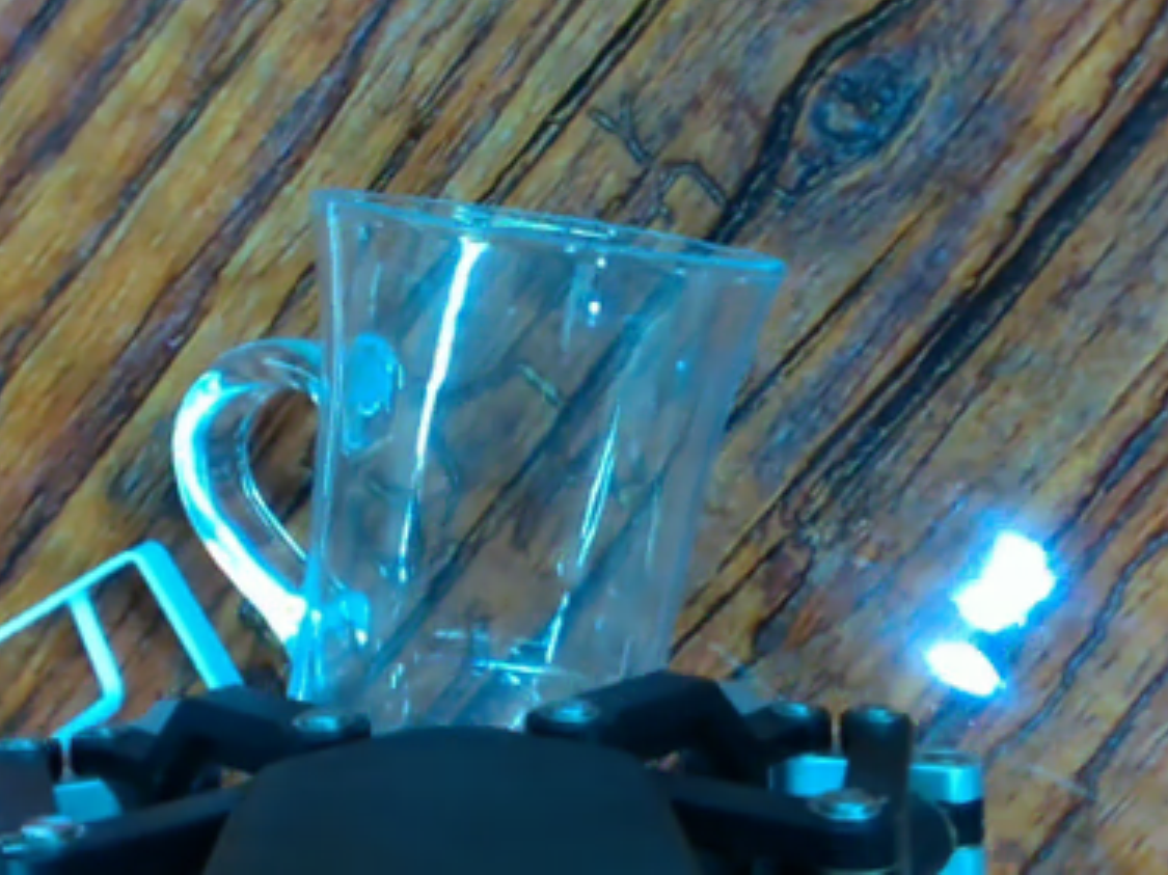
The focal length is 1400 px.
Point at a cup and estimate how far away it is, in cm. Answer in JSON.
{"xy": [518, 375], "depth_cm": 27.7}
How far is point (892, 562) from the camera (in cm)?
30.8
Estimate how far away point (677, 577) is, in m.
0.30
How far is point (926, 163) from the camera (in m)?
0.30
